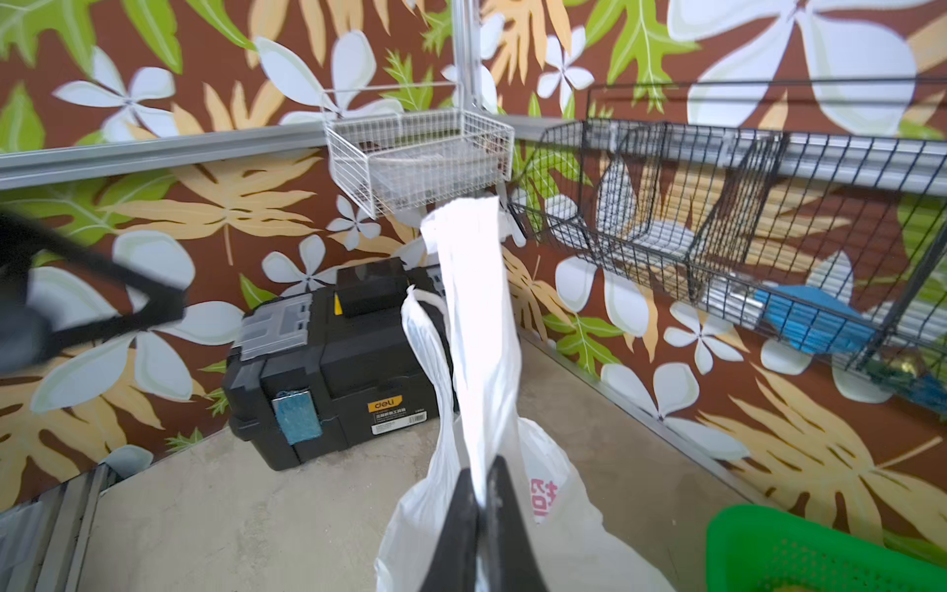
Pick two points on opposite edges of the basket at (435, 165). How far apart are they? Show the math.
Actual span ≈ 29.8 cm
Edge pixels: (330, 171), (512, 153)
Span in the image = √((512 - 330)² + (171 - 153)²) = 183 px
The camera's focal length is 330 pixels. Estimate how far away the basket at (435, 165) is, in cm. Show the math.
Depth = focal length · actual span / span in the image = 330 · 29.8 / 183 = 53.7 cm
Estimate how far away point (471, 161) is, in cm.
52.5
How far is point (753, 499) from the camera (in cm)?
44.2
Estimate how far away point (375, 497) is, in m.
0.46
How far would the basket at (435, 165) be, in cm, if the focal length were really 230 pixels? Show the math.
Depth = focal length · actual span / span in the image = 230 · 29.8 / 183 = 37.5 cm
